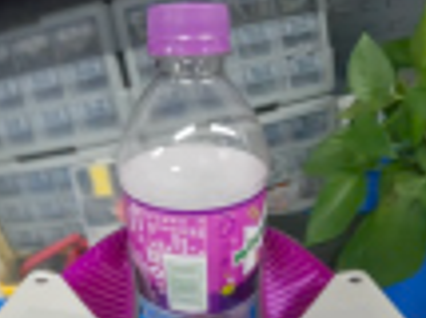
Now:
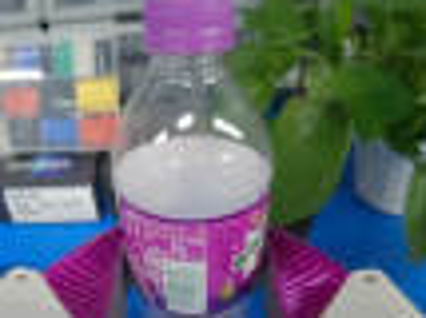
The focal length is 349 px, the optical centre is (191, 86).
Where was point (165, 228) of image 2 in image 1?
moved
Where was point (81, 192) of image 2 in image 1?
hidden
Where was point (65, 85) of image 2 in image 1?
hidden
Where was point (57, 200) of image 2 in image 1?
hidden
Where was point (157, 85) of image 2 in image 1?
moved
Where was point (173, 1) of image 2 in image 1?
moved
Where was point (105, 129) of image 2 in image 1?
hidden
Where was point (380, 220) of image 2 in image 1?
out of view
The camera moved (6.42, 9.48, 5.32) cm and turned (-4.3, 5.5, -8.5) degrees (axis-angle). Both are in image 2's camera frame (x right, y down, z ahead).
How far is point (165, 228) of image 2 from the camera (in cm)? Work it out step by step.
Match in image 1: it moved, so can't triangulate
Depth by eye ≈ 10.5 cm
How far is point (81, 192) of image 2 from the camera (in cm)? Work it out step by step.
Match in image 1: hidden, so can't triangulate
Depth by eye ≈ 33.2 cm
